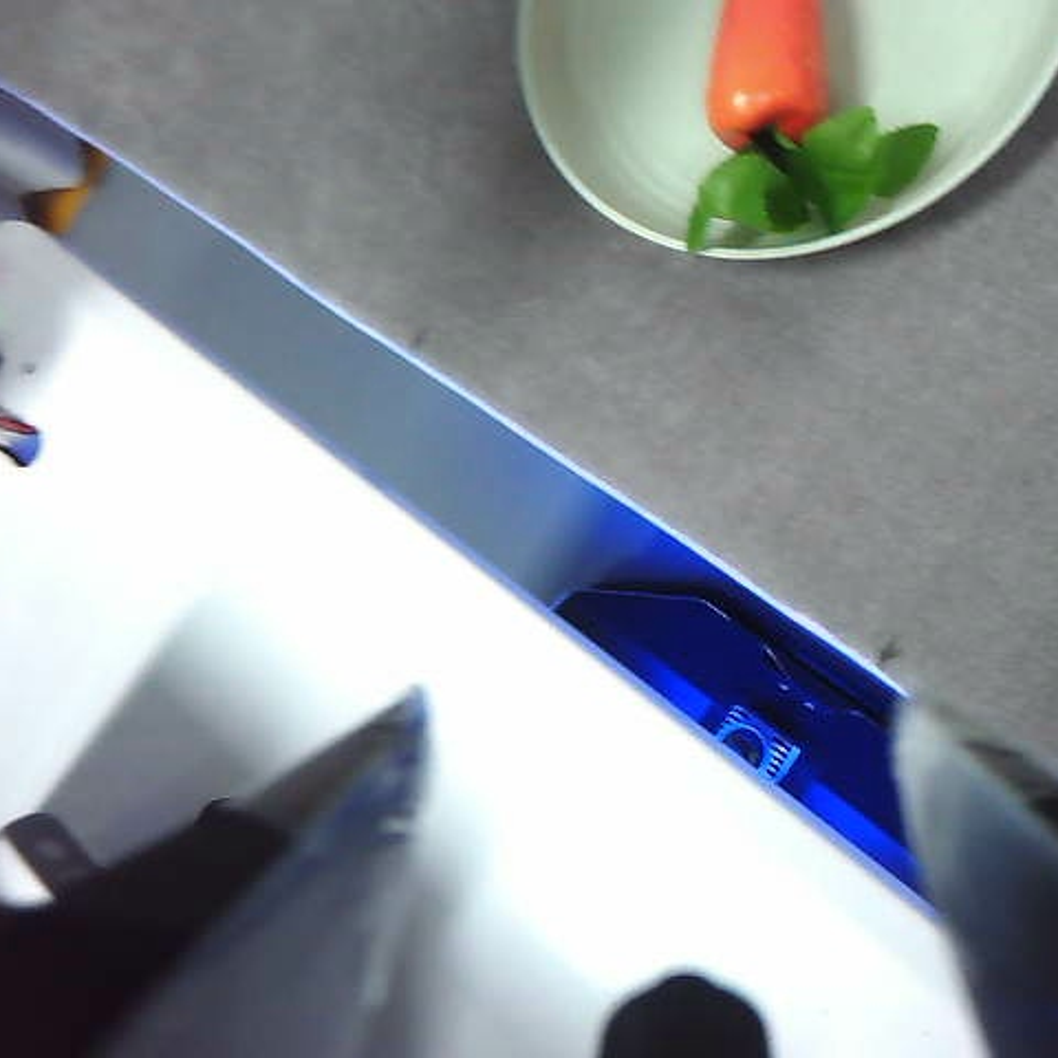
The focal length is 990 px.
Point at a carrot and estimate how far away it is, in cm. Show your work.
Location: (768, 87)
Endpoints: (713, 74), (823, 74)
Span in the image = 823 − 713 = 110 px
Real span ≈ 3.7 cm
Depth = focal length × real span ÷ span in the image = 990 × 3.7 ÷ 110 = 33.3 cm
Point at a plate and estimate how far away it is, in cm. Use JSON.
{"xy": [611, 67], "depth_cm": 39.2}
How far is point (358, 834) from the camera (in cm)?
10.2
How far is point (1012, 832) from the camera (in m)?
0.10
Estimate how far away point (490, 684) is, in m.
0.36
